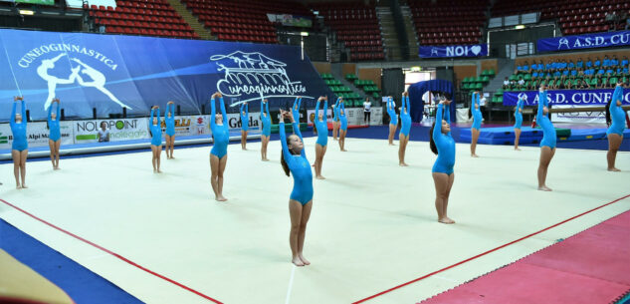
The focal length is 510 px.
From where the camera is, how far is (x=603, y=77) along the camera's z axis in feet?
89.8

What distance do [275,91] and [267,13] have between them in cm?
1048

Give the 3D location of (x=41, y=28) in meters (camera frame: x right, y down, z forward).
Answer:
(-13.87, -6.25, 26.05)

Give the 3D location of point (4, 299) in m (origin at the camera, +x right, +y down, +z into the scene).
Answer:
(-0.60, 0.28, 0.99)

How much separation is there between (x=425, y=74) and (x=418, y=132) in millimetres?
14155

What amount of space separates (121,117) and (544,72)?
23.3 metres

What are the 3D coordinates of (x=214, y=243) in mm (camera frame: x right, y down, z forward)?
(-1367, 1245, 6988)

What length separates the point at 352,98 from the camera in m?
33.8

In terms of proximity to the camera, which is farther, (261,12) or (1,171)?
(261,12)

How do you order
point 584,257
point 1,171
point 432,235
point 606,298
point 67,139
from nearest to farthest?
1. point 606,298
2. point 584,257
3. point 432,235
4. point 1,171
5. point 67,139

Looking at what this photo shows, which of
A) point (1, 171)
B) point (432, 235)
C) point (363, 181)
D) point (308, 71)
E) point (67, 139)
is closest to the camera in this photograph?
point (432, 235)

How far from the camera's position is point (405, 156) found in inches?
642

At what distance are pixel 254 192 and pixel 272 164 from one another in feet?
14.7

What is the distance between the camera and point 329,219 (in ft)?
26.9

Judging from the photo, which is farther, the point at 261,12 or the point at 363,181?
the point at 261,12

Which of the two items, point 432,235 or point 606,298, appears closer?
point 606,298

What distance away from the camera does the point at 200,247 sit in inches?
268

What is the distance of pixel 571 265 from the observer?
5629 millimetres

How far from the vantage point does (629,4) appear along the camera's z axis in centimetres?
3136

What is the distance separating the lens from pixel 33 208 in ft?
30.8

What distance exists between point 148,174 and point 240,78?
15.7m

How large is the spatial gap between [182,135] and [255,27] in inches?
532

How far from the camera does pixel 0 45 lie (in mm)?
21656
